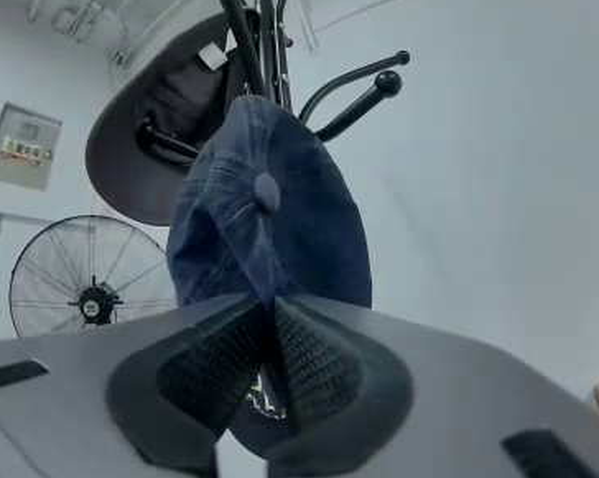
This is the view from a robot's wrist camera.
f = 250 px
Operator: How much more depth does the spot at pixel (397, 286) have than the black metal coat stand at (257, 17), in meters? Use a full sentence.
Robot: With the black metal coat stand at (257, 17) set to zero depth, the spot at pixel (397, 286) sits at 0.494m.
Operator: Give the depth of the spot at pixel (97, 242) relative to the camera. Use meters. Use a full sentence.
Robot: The distance between the lens and the spot at pixel (97, 242) is 0.993m.
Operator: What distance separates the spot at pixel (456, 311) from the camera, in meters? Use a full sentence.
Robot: From where the picture was taken, the spot at pixel (456, 311) is about 0.668m away.
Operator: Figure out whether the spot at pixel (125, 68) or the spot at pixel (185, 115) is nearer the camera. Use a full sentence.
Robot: Depth-wise, of the spot at pixel (185, 115) and the spot at pixel (125, 68), the nearer is the spot at pixel (185, 115).
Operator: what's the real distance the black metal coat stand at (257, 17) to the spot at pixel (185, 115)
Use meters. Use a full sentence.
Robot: Measured in 3D, the distance from the black metal coat stand at (257, 17) to the spot at pixel (185, 115) is 0.183m.
